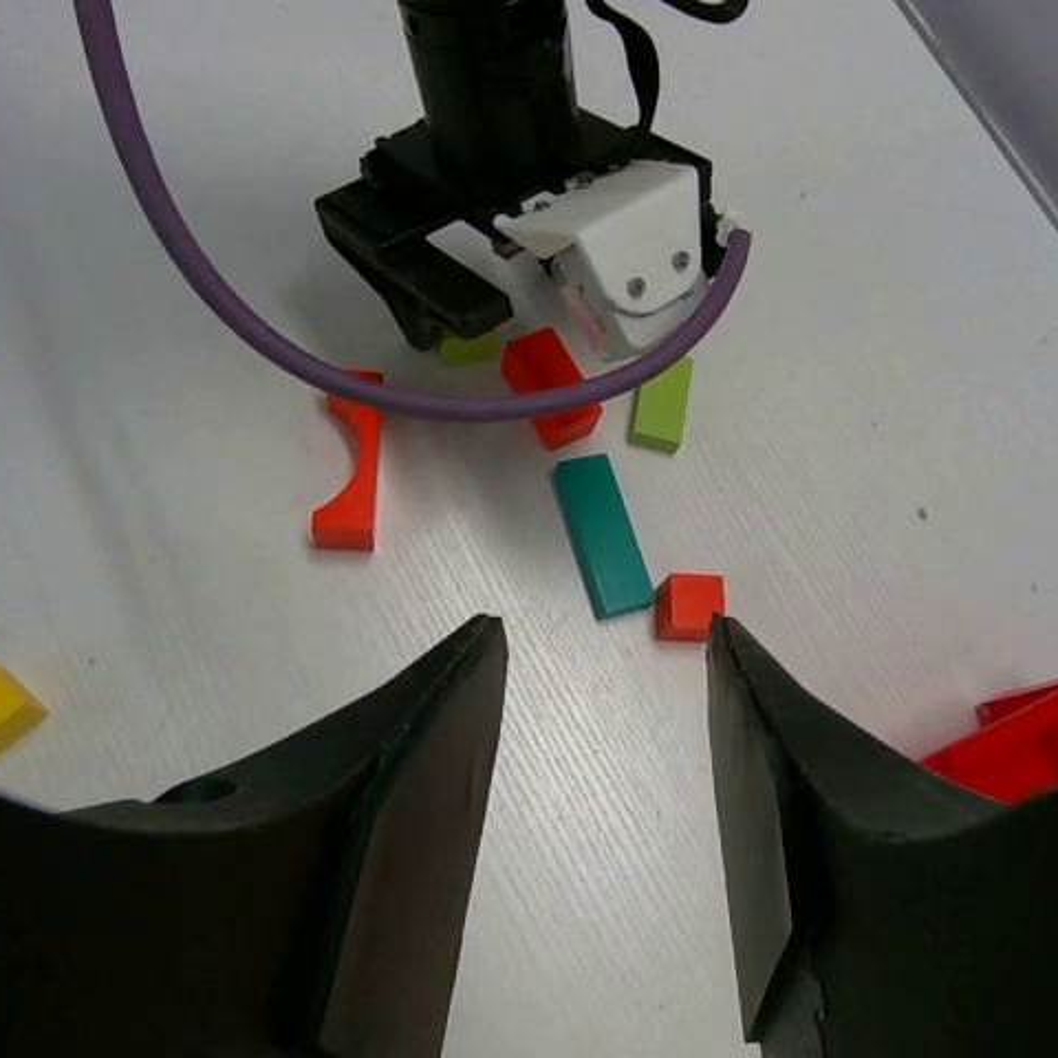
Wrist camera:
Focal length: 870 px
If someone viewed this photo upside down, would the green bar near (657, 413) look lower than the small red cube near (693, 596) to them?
Yes
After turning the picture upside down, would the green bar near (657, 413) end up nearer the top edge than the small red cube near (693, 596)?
No
